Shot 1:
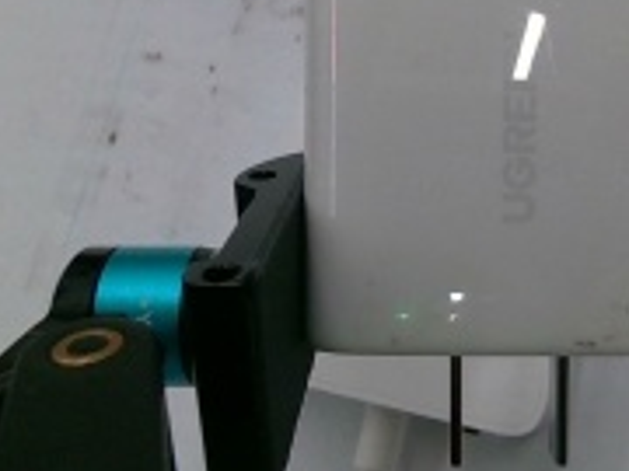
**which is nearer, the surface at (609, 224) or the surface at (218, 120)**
the surface at (609, 224)

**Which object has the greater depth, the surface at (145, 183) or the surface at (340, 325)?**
the surface at (145, 183)

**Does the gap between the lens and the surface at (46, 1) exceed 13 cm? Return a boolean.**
true

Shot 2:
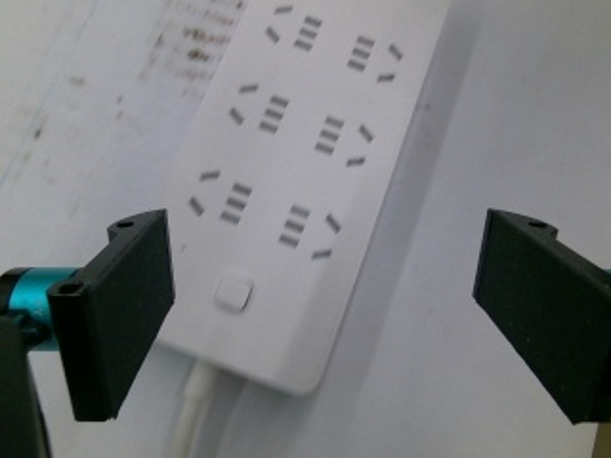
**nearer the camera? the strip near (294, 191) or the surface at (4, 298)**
the surface at (4, 298)

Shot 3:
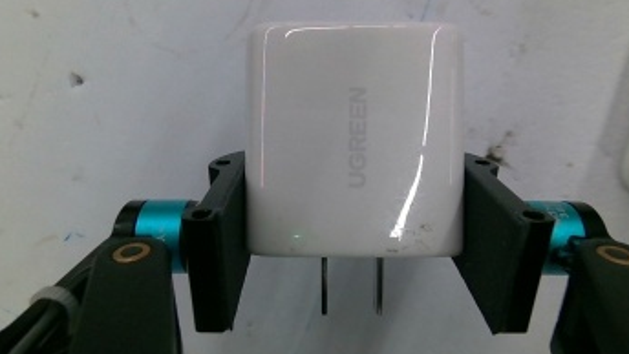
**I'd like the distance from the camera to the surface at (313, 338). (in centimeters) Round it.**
~14 cm

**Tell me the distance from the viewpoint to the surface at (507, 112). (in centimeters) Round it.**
~14 cm

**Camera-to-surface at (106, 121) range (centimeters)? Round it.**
~15 cm

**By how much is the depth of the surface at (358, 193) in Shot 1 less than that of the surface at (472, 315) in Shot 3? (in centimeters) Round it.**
5 cm

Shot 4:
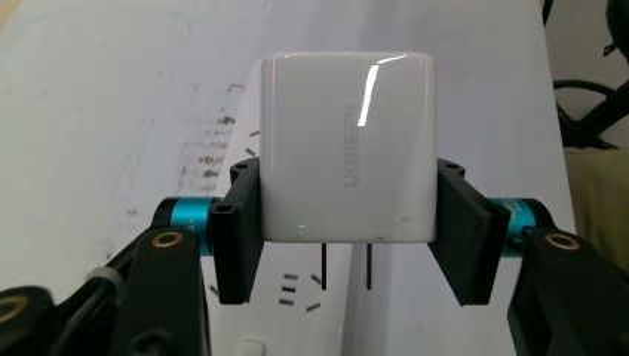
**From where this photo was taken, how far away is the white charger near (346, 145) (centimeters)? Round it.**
~8 cm

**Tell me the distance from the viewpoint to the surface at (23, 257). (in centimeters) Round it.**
~22 cm

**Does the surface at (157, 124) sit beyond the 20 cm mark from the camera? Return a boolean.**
true

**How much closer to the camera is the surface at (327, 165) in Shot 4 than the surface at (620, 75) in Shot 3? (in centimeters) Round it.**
6 cm

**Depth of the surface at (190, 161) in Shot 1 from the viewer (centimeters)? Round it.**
~26 cm

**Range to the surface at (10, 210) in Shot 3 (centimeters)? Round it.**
~15 cm

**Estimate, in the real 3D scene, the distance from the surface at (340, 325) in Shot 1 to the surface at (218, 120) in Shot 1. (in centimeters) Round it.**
~18 cm

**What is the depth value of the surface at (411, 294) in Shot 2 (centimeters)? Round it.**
~20 cm

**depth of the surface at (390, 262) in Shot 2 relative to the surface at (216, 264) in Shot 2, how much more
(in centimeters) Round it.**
~4 cm

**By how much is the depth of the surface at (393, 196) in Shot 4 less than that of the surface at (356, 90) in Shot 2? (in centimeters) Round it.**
10 cm

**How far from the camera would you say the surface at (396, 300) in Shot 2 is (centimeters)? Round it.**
~19 cm

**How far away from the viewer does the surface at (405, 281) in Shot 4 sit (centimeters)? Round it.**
~19 cm

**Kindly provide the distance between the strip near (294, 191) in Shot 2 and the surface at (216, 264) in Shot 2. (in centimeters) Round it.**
~4 cm

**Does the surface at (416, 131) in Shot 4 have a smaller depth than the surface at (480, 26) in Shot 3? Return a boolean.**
true

